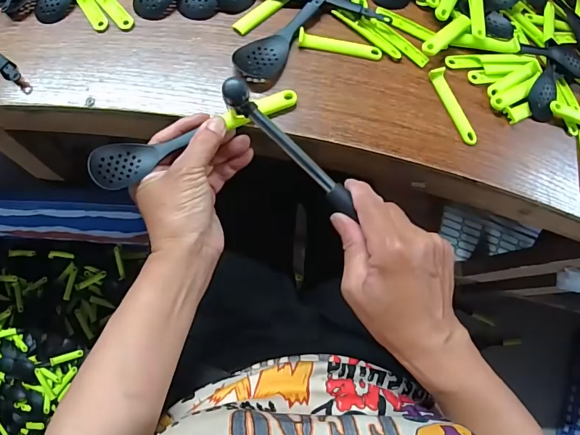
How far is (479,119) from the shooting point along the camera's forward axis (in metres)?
0.40

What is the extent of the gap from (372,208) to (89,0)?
34.8 centimetres

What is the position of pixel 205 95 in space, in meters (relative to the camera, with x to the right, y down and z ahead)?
(-0.071, -0.108, 0.373)

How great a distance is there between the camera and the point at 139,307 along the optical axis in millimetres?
308

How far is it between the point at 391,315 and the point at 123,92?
0.29 m

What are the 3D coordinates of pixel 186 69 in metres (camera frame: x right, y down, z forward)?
(-0.090, -0.136, 0.379)

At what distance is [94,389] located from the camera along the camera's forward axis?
0.29 meters

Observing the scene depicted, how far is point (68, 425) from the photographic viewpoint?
0.28 meters

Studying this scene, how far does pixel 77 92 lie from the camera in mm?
366

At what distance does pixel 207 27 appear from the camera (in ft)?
1.28

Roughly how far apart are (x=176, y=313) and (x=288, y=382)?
104 mm

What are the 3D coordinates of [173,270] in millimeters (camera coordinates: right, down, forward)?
(-85, 37, 317)

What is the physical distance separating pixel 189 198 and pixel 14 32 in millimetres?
287

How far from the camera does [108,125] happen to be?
1.262ft

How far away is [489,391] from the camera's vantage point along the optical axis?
298 mm

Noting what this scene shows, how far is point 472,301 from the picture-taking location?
112.4 centimetres
